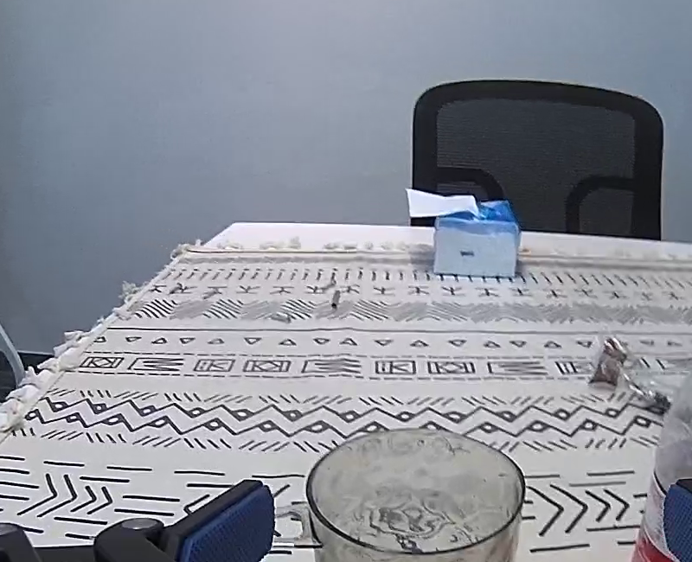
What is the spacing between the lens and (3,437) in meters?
0.448

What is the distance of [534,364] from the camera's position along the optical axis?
0.539 metres

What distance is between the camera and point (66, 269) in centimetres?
215.7

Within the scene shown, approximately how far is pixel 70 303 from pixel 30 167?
504mm

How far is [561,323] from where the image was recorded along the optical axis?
626mm

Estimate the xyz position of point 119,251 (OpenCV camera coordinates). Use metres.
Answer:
(-0.783, -0.111, 2.109)

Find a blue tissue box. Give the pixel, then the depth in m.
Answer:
(474,242), 0.782 m

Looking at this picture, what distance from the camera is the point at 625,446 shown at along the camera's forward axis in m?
0.410

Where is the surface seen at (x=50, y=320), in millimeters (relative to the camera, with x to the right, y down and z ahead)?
(-1112, 124, 2207)

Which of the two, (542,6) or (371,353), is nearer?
(371,353)

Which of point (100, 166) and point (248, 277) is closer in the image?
point (248, 277)

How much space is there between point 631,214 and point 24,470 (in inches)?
45.74

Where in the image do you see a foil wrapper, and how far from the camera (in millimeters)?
(611, 365), 511 millimeters

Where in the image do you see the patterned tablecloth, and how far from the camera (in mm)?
(295, 389), 514 mm

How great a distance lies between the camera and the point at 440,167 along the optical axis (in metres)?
1.183

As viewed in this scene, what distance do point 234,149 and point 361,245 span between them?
115.9 centimetres

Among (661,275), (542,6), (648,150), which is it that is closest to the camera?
(661,275)

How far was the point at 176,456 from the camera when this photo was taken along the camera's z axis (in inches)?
16.57

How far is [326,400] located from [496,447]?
140 mm

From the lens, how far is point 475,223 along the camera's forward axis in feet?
2.520

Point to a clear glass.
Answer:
(416, 545)
